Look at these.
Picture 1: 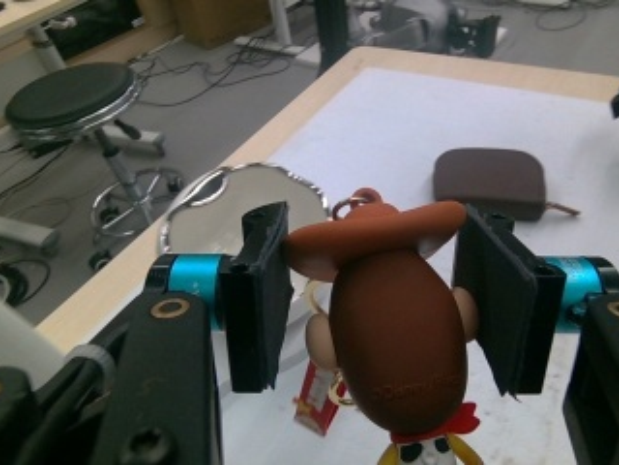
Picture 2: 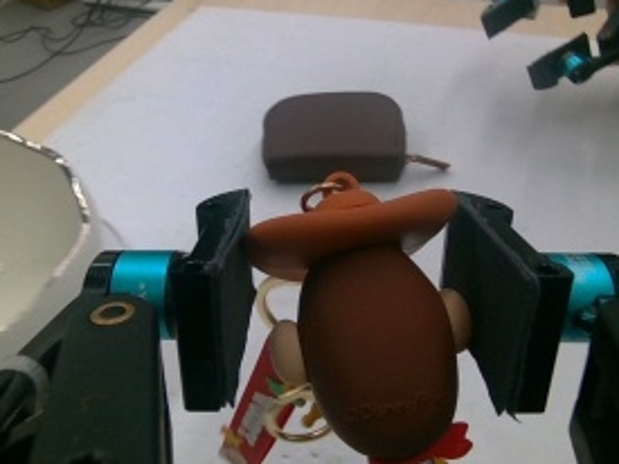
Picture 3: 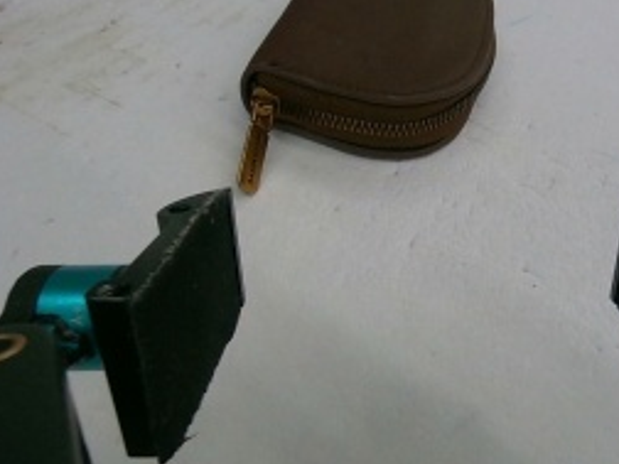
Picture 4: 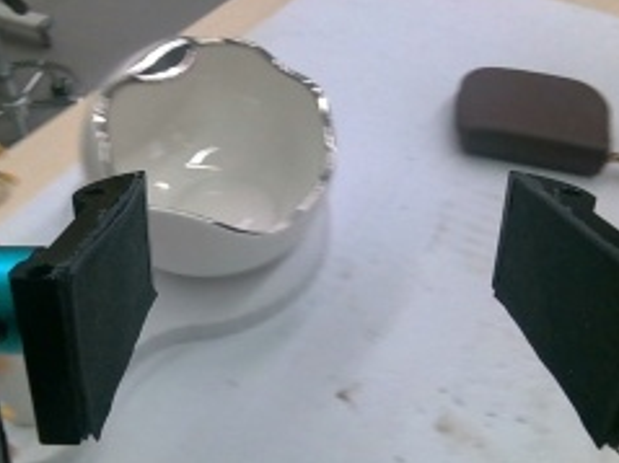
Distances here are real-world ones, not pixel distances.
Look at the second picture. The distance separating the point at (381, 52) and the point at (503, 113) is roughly 14.6 centimeters.
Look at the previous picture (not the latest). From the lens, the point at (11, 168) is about 20.3 centimeters away.
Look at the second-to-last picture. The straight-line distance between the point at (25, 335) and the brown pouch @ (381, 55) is 15.6 centimeters.
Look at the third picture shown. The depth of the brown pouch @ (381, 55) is 19.3 centimeters.
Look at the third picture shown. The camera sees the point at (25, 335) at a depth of 7.3 centimeters.
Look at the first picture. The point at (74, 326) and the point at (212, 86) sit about 186.6 centimeters from each other.
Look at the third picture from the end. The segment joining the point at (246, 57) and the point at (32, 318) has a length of 36.1 centimeters.
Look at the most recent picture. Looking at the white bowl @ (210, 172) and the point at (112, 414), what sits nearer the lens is the point at (112, 414).
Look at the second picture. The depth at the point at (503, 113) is 40.7 centimeters.
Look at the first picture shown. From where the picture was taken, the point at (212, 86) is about 208.3 centimeters away.
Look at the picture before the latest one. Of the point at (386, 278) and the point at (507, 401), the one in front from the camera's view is the point at (507, 401).
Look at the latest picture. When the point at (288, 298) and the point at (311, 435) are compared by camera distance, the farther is the point at (288, 298).
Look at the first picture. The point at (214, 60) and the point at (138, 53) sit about 50.2 centimeters from each other.
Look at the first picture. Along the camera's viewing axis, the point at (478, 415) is 28.2 centimeters out.
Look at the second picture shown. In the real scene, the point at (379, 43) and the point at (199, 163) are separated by 23.9 centimeters, point to point.
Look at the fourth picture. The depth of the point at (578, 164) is 39.8 centimeters.
